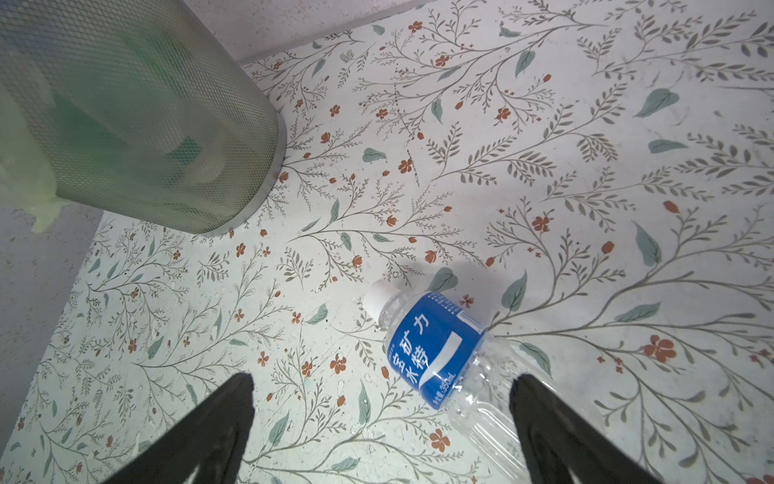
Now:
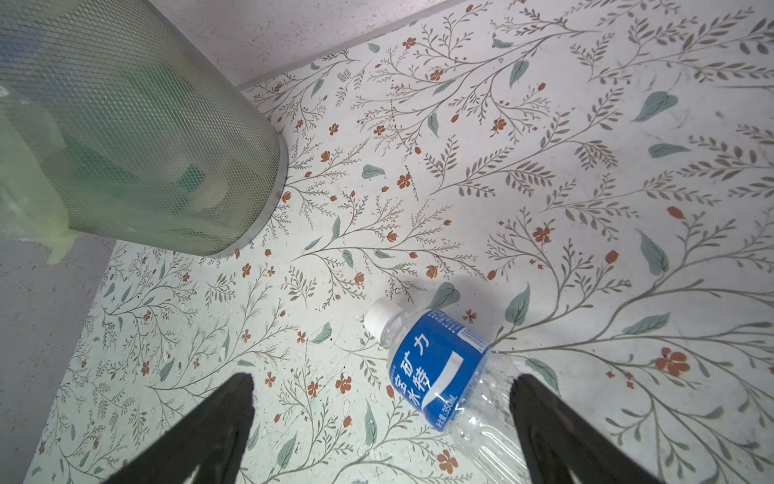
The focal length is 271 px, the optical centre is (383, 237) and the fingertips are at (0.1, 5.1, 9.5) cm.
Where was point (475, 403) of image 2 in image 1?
[472, 383]
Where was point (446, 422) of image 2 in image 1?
[443, 399]
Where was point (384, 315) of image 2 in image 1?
[382, 297]
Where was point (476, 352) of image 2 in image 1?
[474, 333]
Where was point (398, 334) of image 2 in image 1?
[396, 316]
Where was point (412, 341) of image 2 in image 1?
[412, 321]
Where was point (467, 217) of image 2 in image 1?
[467, 204]
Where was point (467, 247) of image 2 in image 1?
[466, 233]
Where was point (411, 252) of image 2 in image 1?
[410, 237]
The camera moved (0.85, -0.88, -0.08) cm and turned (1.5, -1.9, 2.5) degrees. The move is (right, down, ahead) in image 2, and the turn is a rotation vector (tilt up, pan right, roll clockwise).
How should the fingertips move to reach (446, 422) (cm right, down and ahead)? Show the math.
In image 1: (443, 399)
Lens distortion: small
With the camera's turn undone = (443, 399) rotated by (-1.5, 1.9, -2.5) degrees = (461, 407)
Disparity in x = 461 − 446 = 15 px
Pixels from centre = 461 − 383 = 78 px
Depth = (focal length × move right − pixels from centre × move ahead) ÷ disparity = (271 × 0.85 − 78 × (-0.08)) ÷ 15 = (230.35 − (-6.24)) ÷ 15 = 236.59 ÷ 15 = 15.8 cm
Right of the camera ≈ 3.7 cm
Down from the camera ≈ 10.1 cm
From the fingertips = (right, down, depth) − fingertips = (3.7, 10.1, 15.8) − (0.1, 5.1, 9.5) = (3.6, 5.0, 6.3) cm
Between the fingers? no
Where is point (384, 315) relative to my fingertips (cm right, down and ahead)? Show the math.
In image 1: (382, 297)
Lens distortion: small, but non-square pixels can throw off triangulation
Depth by eye ≈ 21.4 cm
Right of the camera ≈ 0.1 cm
Down from the camera ≈ 5.8 cm
From the fingertips = (right, down, depth) − fingertips = (0.1, 5.8, 21.4) − (0.1, 5.1, 9.5) = (0.0, 0.7, 11.9) cm
Between the fingers? no
